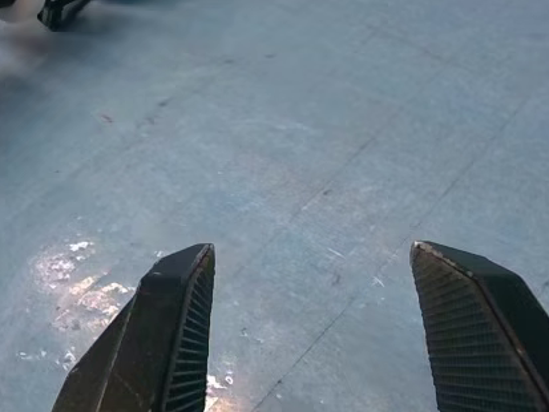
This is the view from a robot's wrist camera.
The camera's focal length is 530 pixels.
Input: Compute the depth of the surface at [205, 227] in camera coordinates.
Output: Close to 18.2 centimeters.
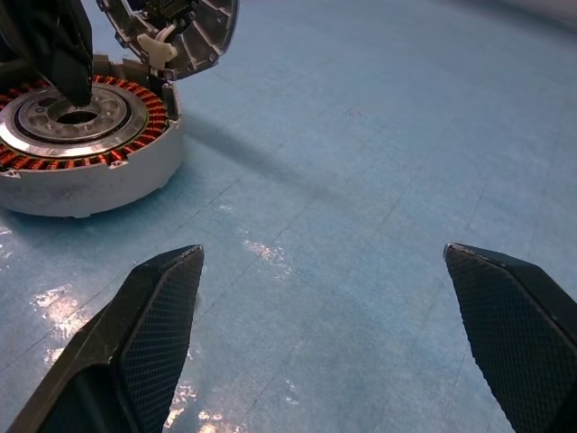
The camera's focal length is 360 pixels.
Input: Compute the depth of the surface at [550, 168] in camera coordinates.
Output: Close to 24.9 centimeters.
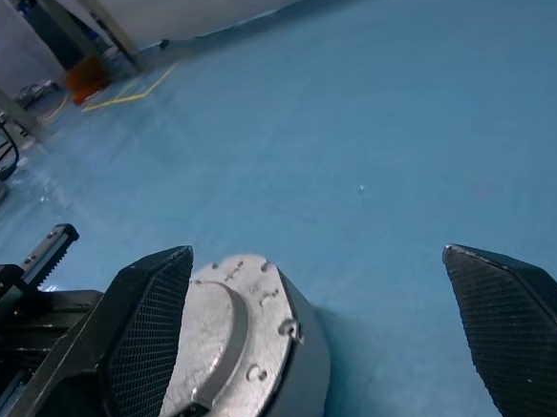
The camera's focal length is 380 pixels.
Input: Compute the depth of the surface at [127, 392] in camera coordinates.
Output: Close to 6.4 centimeters.
